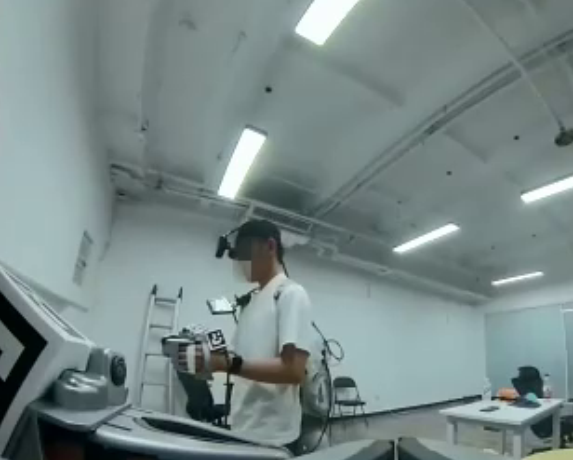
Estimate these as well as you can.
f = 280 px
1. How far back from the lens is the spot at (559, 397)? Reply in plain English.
Roughly 3.23 metres from the viewpoint.
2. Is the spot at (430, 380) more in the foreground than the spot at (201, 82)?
no
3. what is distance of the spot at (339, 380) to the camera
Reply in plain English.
4.17 metres.
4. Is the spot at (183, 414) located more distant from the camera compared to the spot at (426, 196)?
no
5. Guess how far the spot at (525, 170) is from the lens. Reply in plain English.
Somewhere near 3.00 metres.
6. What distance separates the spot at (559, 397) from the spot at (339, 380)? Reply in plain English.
~4.94 metres
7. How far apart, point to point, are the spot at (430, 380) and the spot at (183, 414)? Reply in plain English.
Close to 4.82 metres.
